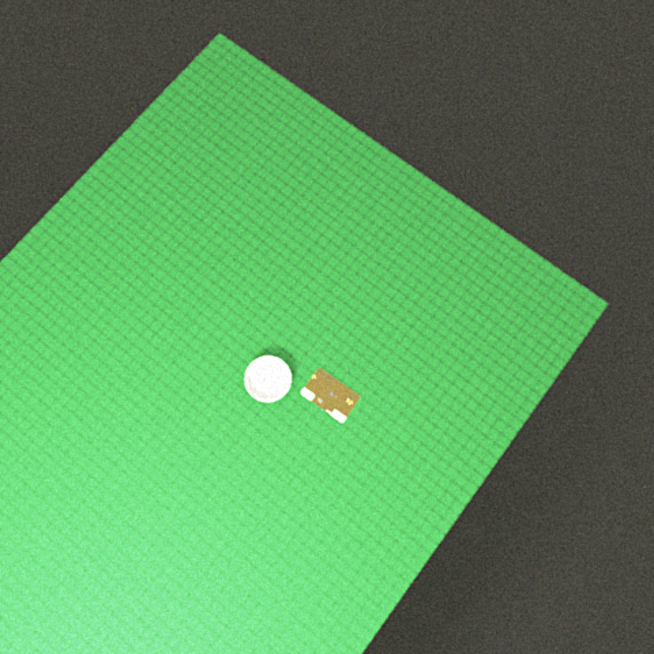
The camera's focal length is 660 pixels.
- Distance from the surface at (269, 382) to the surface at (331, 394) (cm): 10.6 cm
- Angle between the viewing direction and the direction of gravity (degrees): 14 degrees
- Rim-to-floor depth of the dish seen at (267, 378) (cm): 1.2 cm
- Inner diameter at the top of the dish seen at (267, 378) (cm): 7.0 cm
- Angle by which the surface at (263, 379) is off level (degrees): 0 degrees
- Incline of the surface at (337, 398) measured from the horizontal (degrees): 0 degrees
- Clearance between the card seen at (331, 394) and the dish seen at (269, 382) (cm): 2.4 cm
